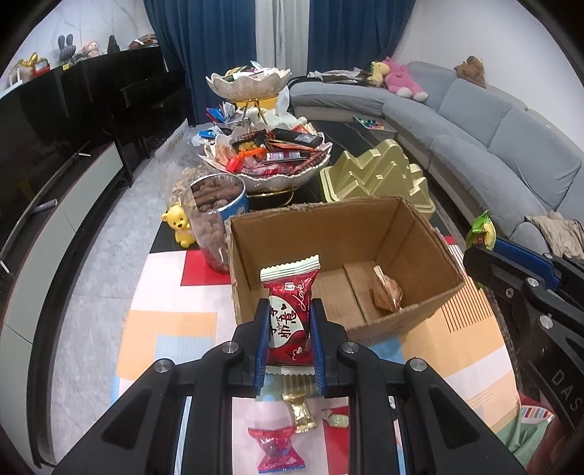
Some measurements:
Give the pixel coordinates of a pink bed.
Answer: No pink bed in this image
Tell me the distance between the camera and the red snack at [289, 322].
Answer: 108 millimeters
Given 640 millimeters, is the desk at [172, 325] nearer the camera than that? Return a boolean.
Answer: True
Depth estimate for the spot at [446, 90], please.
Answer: 1251 millimeters
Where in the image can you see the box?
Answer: [409, 234]
